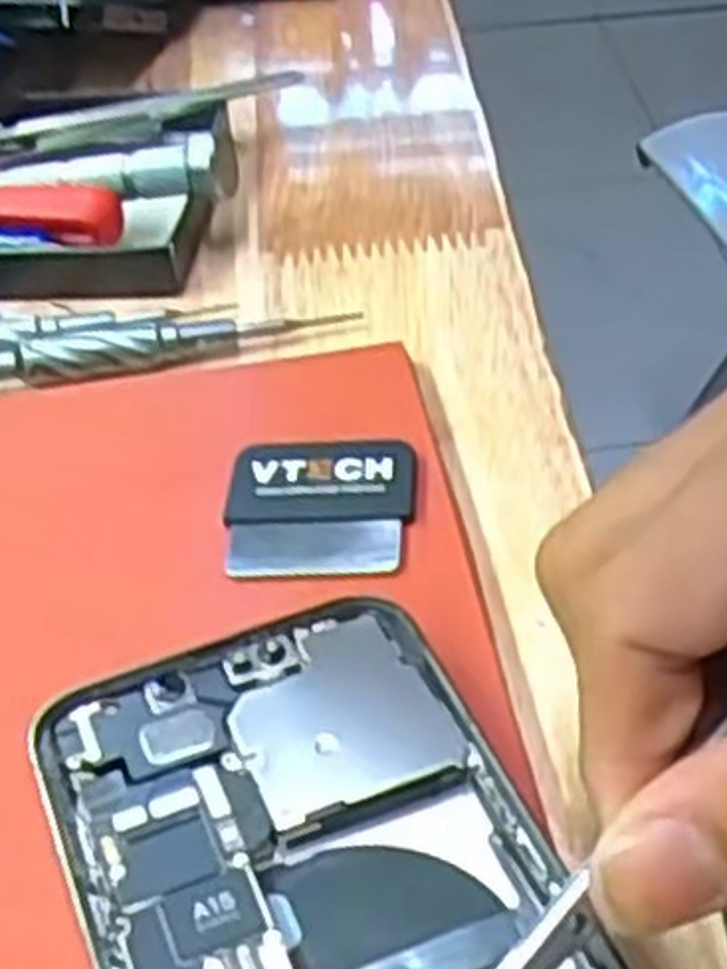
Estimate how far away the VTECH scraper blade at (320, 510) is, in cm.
28.4
